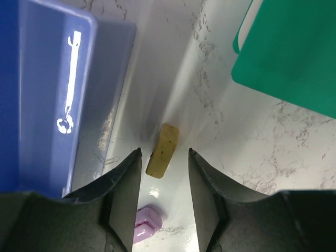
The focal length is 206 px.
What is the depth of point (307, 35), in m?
0.086
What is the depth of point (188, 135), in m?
0.150
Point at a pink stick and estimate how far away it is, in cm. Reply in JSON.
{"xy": [146, 223], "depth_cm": 17.2}
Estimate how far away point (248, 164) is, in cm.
15.5
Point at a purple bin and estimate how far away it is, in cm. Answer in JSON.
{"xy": [63, 100], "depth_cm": 14.4}
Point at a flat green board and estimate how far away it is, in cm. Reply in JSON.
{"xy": [294, 52], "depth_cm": 8.9}
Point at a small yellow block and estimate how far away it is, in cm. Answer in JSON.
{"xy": [163, 150], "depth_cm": 13.5}
